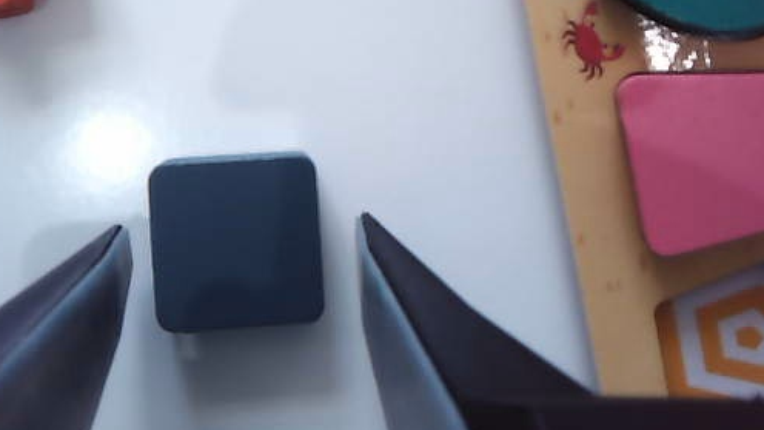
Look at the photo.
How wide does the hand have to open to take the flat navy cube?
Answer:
Approx. 1.4 inches
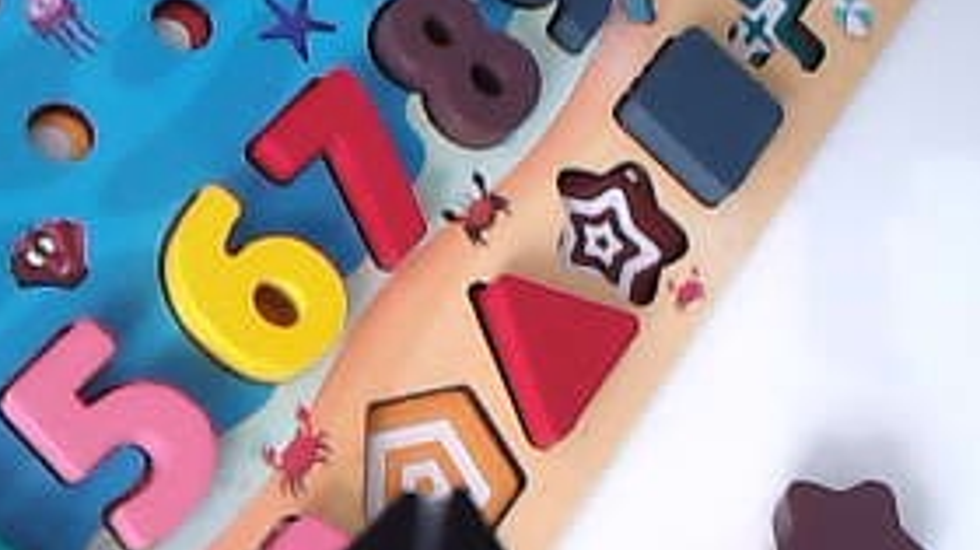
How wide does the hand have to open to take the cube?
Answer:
Approx. 1.3 inches
